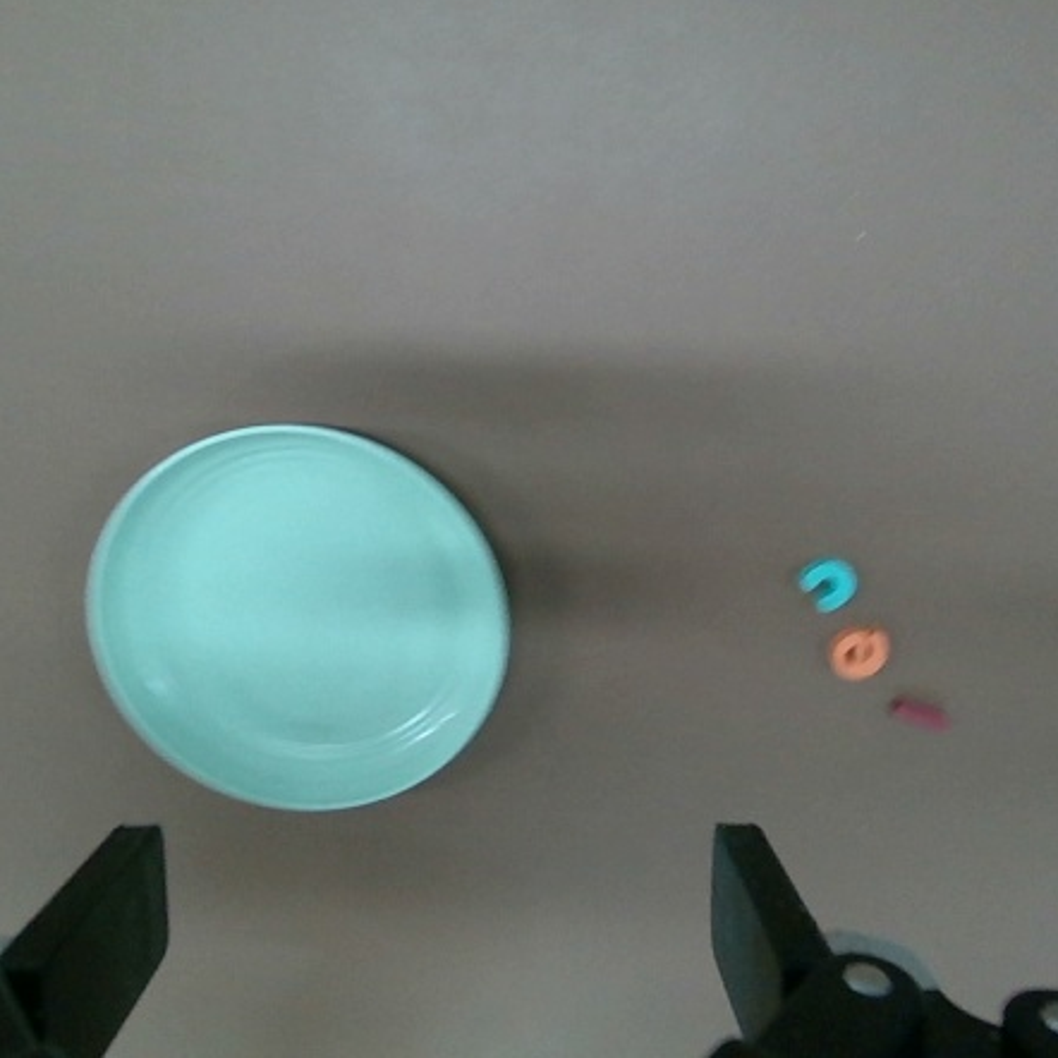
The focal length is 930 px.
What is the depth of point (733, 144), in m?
0.396
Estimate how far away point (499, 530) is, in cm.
44.7
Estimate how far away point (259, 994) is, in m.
0.528
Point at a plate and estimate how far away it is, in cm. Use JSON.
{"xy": [298, 609], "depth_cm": 45.6}
